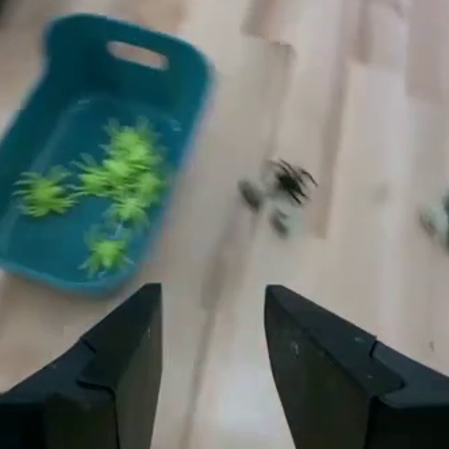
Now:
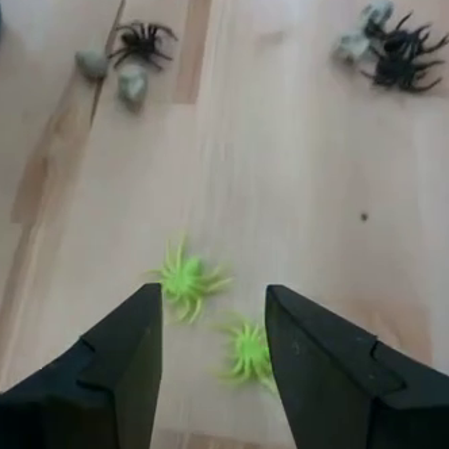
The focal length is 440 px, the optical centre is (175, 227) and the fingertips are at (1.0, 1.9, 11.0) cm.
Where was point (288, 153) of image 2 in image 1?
[386, 288]
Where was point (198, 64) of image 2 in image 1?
[327, 207]
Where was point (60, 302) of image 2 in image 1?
[236, 372]
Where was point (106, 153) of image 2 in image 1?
[263, 266]
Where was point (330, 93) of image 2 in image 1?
[416, 247]
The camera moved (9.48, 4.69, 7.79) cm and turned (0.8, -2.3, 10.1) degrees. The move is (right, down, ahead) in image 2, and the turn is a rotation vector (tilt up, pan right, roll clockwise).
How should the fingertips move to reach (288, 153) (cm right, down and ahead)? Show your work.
Match in image 1: (386, 288)
Lens distortion: small
Without the rotation = (386, 288) rotated by (-0.8, 2.3, -10.1) degrees = (417, 255)
Parallax in x = 417 − 288 = 129 px
Pixels from centre = 417 − 175 = 242 px
Depth = (focal length × move right − pixels from centre × move ahead) ÷ parallax = (440 × 9.48 − 242 × 7.79) ÷ 129 = (4171.2 − 1885.18) ÷ 129 = 2286.02 ÷ 129 = 17.7 cm
Right of the camera = (x − centre x) × depth ÷ focal length = (288 − 175) × 17.7 ÷ 440 = 4.5 cm
Down from the camera = (y − centre y) × depth ÷ focal length = (153 − 227) × 17.7 ÷ 440 = -3.0 cm
Offset = (right, down, depth) − fingertips = (4.5, -3.0, 17.7) − (1.0, 1.9, 11.0) = (3.5, -4.9, 6.7) cm
Between the fingers? no
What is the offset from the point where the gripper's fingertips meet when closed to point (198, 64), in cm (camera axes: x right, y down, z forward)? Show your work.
Match in image 1: (327, 207)
Lens distortion: small
Without the rotation = (327, 207) rotated by (-0.8, 2.3, -10.1) degrees = (341, 185)
Parallax in x = 341 − 198 = 143 px
Pixels from centre = 341 − 175 = 166 px
Depth = (focal length × move right − pixels from centre × move ahead) ÷ parallax = (440 × 9.48 − 166 × 7.79) ÷ 143 = (4171.2 − 1293.14) ÷ 143 = 2878.06 ÷ 143 = 20.1 cm
Right of the camera = (x − centre x) × depth ÷ focal length = (198 − 175) × 20.1 ÷ 440 = 1.1 cm
Down from the camera = (y − centre y) × depth ÷ focal length = (64 − 227) × 20.1 ÷ 440 = -7.4 cm
Offset = (right, down, depth) − fingertips = (1.1, -7.4, 20.1) − (1.0, 1.9, 11.0) = (0.1, -9.3, 9.1) cm
Between the fingers? no
